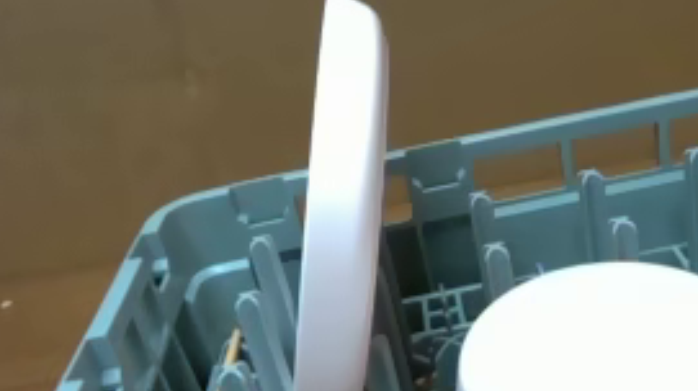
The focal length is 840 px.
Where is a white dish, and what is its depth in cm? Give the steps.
Position in the image: (349, 99)
Edges: (304, 224), (378, 229)
Size in the image = sqrt((378 - 304)**2 + (229 - 224)**2) = 74 px
Real size ~ 2.2 cm
Depth = focal length * real size / size in the image = 840 * 2.2 / 74 = 25.0 cm
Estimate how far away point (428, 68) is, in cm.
59.5
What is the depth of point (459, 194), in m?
0.448
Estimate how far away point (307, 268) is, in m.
0.251
